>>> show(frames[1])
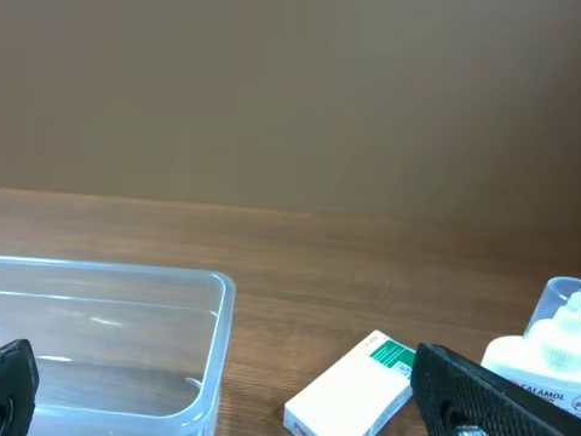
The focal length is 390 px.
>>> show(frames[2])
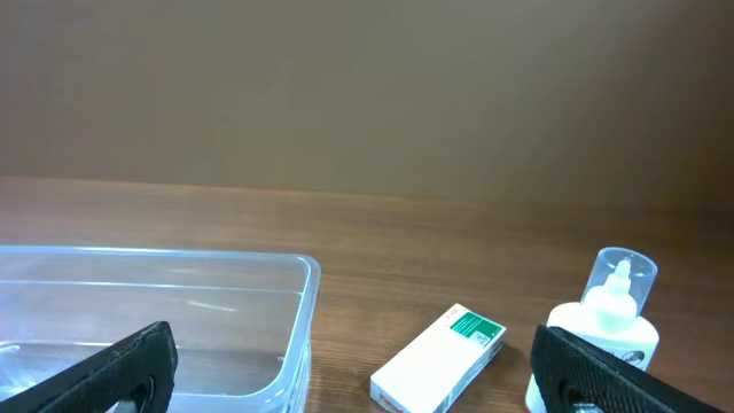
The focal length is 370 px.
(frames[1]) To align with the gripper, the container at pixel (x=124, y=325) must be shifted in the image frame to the right.
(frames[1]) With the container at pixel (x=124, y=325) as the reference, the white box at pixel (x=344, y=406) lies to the right in the picture.
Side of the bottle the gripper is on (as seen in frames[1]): left
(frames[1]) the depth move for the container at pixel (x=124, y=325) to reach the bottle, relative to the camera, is closer
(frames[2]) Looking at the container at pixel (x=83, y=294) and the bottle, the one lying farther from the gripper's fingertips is the container.
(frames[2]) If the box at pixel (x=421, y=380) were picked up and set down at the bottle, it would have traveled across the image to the right.
